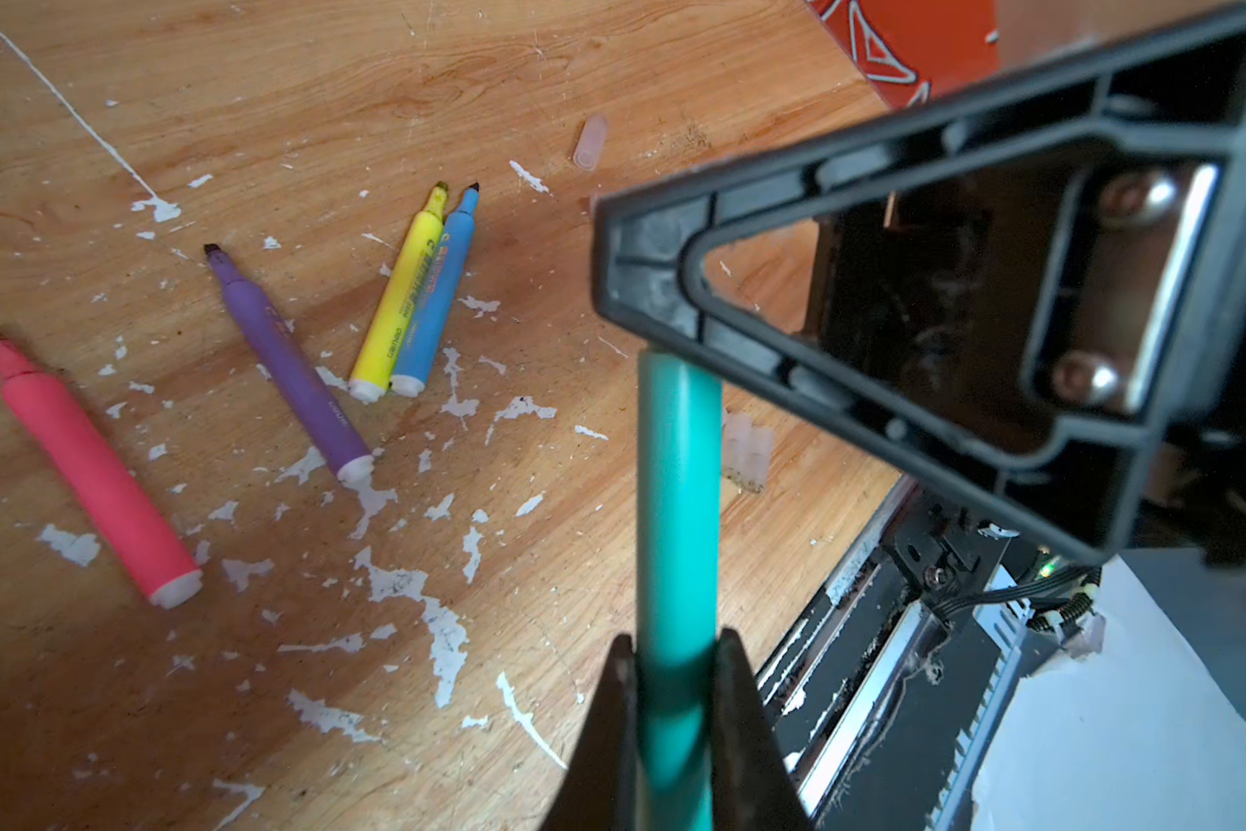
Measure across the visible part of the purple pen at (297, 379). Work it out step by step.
Actual size ≈ 12.3 cm
Edges: (207, 244), (363, 479)
Size in the image = √((363 - 207)² + (479 - 244)²) = 282 px
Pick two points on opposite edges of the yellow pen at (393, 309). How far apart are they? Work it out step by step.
Actual size ≈ 12.1 cm
Edges: (362, 400), (438, 182)
Size in the image = √((438 - 362)² + (400 - 182)²) = 231 px
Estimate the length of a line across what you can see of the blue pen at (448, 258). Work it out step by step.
Actual size ≈ 12.1 cm
Edges: (403, 395), (474, 183)
Size in the image = √((474 - 403)² + (395 - 183)²) = 224 px
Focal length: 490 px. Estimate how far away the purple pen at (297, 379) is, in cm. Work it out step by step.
Distance = focal length · actual size / size in the image = 490 · 12.3 / 282 = 21.4 cm
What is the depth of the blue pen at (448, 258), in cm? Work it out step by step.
Distance = focal length · actual size / size in the image = 490 · 12.1 / 224 = 26.5 cm
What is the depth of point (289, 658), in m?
0.192
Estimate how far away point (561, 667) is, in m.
0.224
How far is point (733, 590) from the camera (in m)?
0.265
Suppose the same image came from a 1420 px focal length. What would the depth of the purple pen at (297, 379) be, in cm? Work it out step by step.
Distance = focal length · actual size / size in the image = 1420 · 12.3 / 282 = 61.9 cm
